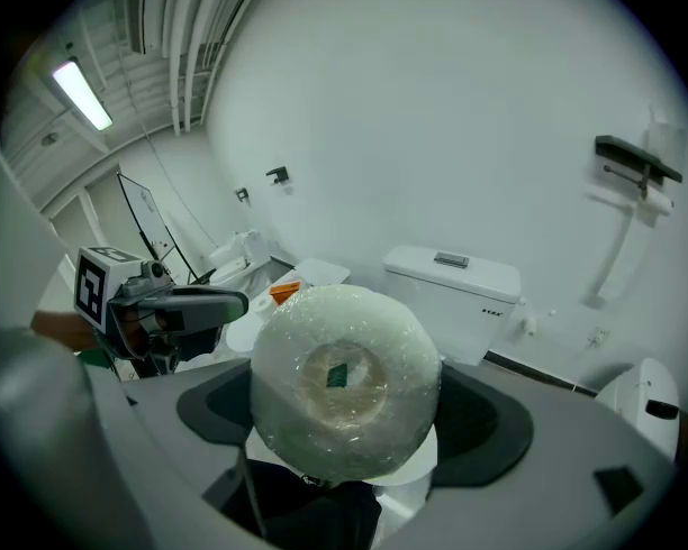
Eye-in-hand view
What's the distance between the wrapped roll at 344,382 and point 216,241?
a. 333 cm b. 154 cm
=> a. 333 cm
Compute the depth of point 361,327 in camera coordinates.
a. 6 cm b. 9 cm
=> b. 9 cm
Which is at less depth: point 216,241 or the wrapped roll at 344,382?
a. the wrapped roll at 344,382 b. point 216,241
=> a. the wrapped roll at 344,382
